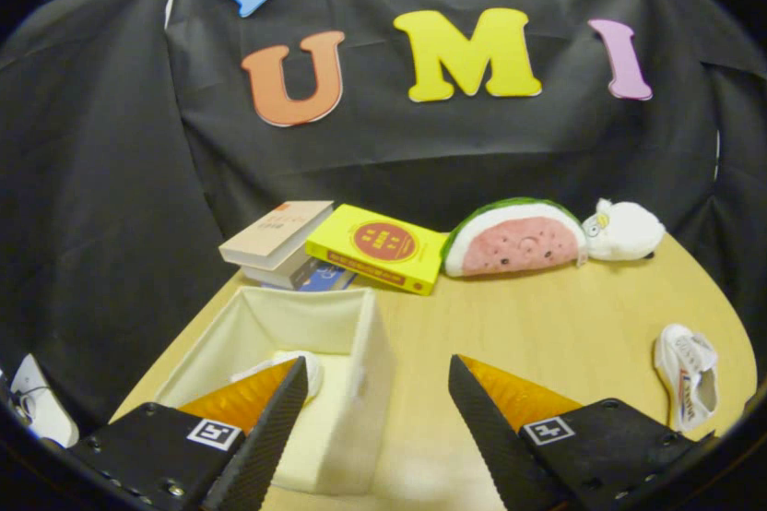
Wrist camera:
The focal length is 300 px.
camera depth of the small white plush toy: 454mm
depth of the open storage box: 202mm
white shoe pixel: (315,383)
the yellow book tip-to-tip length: 260mm
